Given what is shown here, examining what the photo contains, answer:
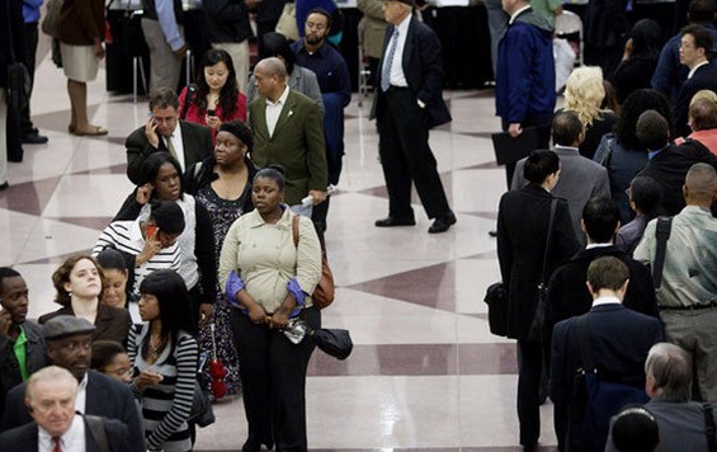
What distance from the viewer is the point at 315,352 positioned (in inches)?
684

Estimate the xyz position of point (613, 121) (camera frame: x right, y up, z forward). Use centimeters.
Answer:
(144, 59, 1720)

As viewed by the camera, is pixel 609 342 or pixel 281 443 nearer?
pixel 609 342

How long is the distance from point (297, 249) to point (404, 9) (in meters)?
7.13

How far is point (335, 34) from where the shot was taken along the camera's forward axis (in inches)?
1014

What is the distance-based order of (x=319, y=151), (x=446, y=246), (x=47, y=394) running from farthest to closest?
(x=446, y=246)
(x=319, y=151)
(x=47, y=394)

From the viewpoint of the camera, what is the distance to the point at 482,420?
15269 mm

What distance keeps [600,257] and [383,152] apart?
9.10m

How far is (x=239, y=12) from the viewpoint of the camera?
2678 centimetres

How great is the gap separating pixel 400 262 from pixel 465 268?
0.58 m

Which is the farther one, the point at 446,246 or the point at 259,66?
the point at 446,246

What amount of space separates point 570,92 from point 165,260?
3777mm

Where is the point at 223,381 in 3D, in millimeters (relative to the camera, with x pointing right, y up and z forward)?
(-699, -808, 15847)

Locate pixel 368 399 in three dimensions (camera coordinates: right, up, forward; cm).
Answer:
(5, -90, 1593)

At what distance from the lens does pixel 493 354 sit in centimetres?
1702

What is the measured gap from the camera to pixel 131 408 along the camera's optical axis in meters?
10.8

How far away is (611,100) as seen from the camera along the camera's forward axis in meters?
17.7

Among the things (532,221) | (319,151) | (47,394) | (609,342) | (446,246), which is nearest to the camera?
(47,394)

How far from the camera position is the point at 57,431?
32.9 ft

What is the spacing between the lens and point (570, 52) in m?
26.4

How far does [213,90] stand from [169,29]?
9.74 metres

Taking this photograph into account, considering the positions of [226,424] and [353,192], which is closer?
[226,424]

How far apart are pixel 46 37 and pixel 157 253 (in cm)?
2184
